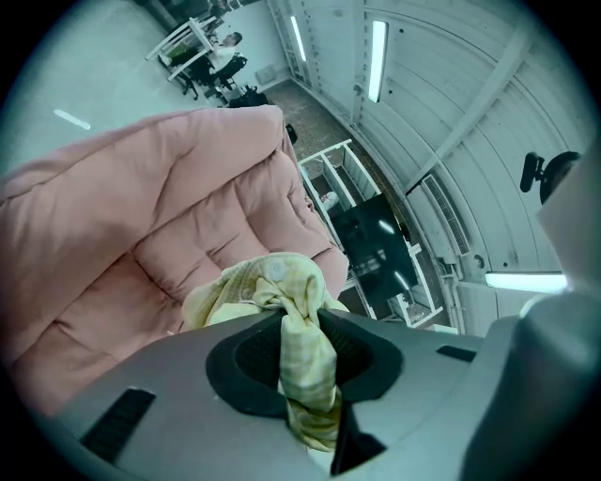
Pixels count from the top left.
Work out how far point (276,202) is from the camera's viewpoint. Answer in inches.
Its depth is about 13.9 in.
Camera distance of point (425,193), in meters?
Maybe 1.738 m.
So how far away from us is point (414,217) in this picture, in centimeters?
Looks like 216.3 cm.
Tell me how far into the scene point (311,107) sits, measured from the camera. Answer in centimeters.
306.2 cm from the camera.
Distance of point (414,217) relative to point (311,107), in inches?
I get 150.2 in.
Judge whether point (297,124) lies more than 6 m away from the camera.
No.
